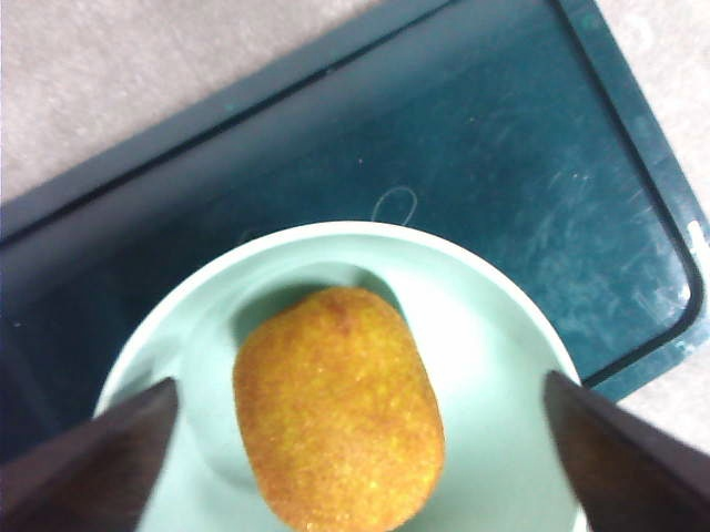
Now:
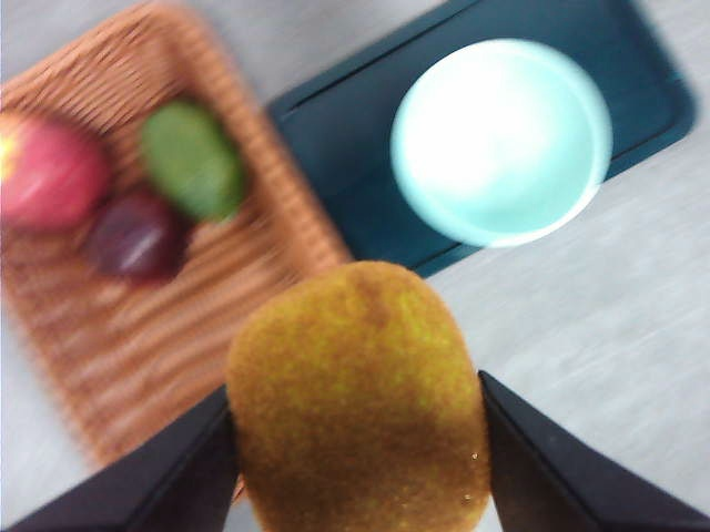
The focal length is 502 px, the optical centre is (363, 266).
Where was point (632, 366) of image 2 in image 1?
out of view
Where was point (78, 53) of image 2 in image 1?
out of view
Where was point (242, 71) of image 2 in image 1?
out of view
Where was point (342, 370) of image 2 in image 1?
moved
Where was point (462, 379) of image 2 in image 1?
moved
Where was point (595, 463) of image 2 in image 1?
on the gripper
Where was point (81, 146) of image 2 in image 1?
out of view
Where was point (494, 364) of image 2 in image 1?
out of view
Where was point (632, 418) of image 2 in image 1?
out of view
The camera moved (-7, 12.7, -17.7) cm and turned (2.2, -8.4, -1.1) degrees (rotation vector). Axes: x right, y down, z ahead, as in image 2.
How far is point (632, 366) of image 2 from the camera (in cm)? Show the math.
Match in image 1: out of view, so can't triangulate
Depth by eye ≈ 34.7 cm
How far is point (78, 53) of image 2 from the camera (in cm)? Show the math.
Match in image 1: out of view, so can't triangulate
Depth by eye ≈ 31.0 cm
